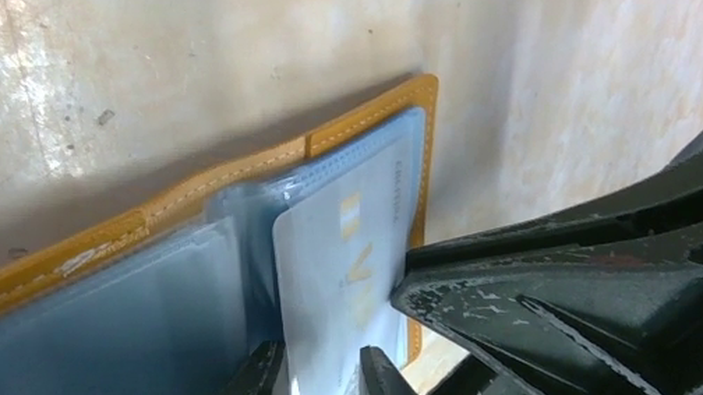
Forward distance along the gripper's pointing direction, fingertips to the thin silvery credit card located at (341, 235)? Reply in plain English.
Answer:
In the pointing direction, the distance still to close between the jaws and the thin silvery credit card is 0.023 meters.
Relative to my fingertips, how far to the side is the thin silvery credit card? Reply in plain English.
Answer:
The lateral shift required before the jaws line up with the thin silvery credit card is 0.005 meters right.
